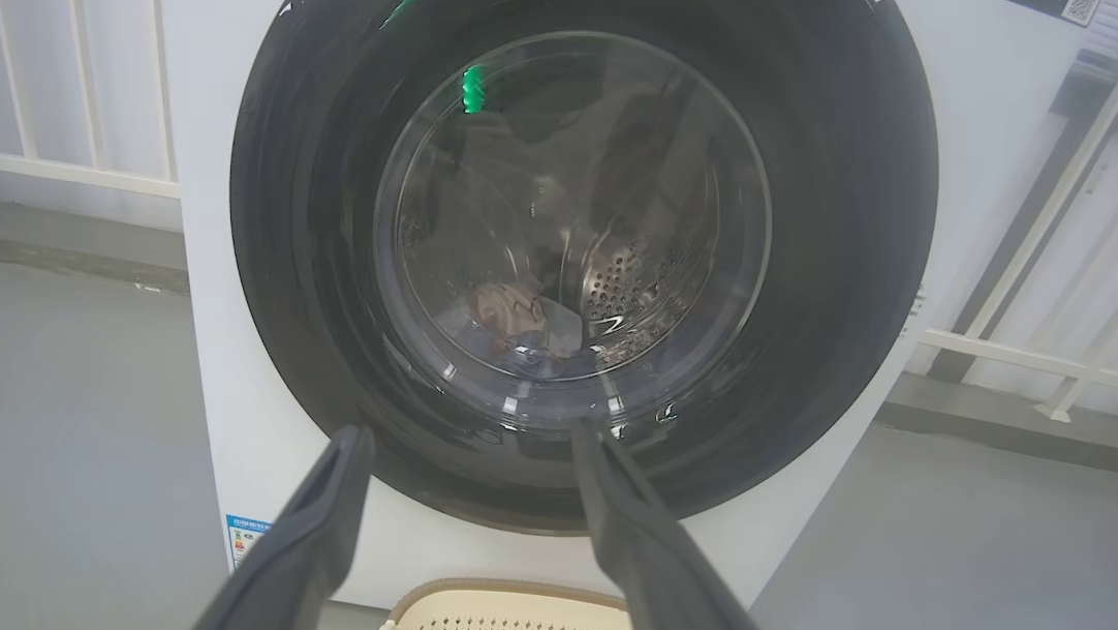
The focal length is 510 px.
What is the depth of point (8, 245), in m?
1.091
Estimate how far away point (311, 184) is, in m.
0.349
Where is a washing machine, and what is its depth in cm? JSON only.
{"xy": [664, 130], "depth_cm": 34.6}
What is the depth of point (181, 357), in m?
0.982
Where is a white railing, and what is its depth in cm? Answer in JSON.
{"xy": [76, 175], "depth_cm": 105.4}
